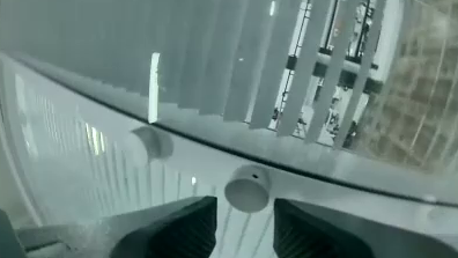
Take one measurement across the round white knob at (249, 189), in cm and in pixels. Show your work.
True size ~ 2.9 cm
Edge pixels: (224, 189), (270, 189)
Size in the image = 270 - 224 = 46 px
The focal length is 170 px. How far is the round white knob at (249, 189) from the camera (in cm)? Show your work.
Distance from the camera = focal length * true size / size in the image = 170 * 2.9 / 46 = 10.7 cm
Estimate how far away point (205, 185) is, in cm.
18.4
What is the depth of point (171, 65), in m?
0.146
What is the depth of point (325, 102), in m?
0.123
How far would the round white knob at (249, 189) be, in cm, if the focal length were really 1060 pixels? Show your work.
Distance from the camera = focal length * true size / size in the image = 1060 * 2.9 / 46 = 66.8 cm
